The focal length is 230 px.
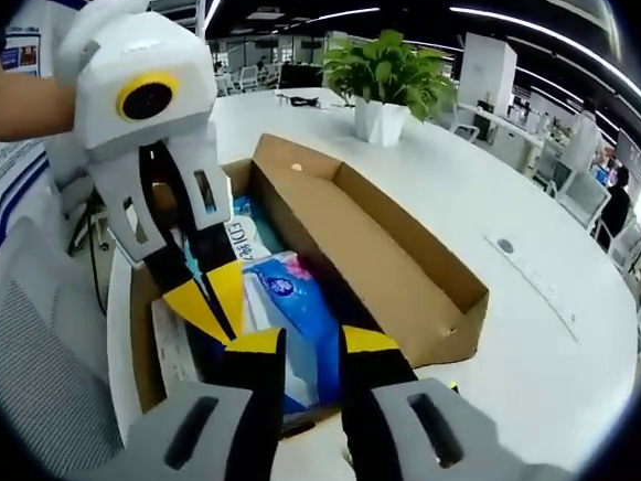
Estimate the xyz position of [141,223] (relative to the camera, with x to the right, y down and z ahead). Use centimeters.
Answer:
(-9.2, -0.7, 9.4)

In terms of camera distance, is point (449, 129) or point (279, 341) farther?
point (449, 129)

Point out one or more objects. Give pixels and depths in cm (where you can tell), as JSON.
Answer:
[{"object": "open cardboard shoe box", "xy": [142, 331], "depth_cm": 12.6}, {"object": "table", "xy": [531, 331]}, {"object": "potted plant", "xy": [387, 77], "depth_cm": 40.9}, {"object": "soft blue plastic pack", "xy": [295, 297], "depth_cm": 16.1}, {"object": "white leaflet", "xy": [172, 346], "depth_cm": 13.0}, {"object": "white mesh chair", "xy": [33, 353]}]

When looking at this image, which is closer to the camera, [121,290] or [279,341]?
[279,341]

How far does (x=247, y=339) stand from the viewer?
91mm

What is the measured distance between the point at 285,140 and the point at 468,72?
19.613ft

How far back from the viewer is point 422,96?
0.484 m

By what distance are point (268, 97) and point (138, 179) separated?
4.342 feet

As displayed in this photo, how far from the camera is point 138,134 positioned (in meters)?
0.074

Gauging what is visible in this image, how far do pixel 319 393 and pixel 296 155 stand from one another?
30.5 centimetres

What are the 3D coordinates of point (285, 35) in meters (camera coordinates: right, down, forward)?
(-0.959, -5.898, 4.722)

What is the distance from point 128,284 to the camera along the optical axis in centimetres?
22.8

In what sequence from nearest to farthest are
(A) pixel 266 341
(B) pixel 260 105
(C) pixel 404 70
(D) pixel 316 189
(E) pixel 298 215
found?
(A) pixel 266 341 → (E) pixel 298 215 → (D) pixel 316 189 → (C) pixel 404 70 → (B) pixel 260 105

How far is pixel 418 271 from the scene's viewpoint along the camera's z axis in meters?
0.253

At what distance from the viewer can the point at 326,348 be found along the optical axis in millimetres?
136

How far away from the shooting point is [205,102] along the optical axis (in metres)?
0.089

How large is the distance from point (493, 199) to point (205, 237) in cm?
59.7

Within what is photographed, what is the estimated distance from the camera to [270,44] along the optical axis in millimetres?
4820
